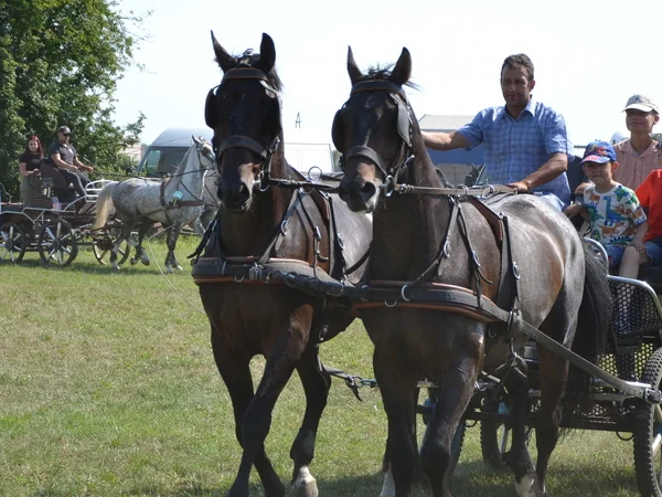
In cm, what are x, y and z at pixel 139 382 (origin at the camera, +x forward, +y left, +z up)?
(949, 164, -115)

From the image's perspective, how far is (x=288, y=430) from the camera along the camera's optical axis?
7.78m

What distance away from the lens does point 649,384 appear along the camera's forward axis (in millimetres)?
5779

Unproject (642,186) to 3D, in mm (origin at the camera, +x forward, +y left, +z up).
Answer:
(6690, -1861, 372)

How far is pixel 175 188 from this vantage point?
58.5 ft

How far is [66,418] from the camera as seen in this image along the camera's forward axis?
26.2ft

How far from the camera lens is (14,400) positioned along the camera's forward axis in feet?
28.4

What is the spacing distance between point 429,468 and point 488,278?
89cm

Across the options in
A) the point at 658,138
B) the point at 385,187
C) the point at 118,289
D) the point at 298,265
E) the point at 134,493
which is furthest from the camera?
the point at 118,289

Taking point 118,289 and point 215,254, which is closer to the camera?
point 215,254

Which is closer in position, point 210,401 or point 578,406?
point 578,406

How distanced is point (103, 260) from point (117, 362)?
931 cm

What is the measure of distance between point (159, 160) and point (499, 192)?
994 inches

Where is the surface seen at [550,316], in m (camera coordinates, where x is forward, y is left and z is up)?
(5.75, -1.13, -0.35)

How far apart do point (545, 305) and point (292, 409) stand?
348 centimetres

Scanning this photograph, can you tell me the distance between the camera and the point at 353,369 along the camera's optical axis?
10221 mm

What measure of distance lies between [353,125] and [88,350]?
695 cm

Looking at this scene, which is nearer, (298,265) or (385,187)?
(385,187)

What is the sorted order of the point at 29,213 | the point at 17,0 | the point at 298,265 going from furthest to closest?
the point at 17,0
the point at 29,213
the point at 298,265

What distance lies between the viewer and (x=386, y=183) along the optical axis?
437cm

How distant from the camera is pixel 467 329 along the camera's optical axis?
4.66m

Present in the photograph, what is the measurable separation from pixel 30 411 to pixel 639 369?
4.48 meters

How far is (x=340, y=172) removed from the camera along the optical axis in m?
5.61
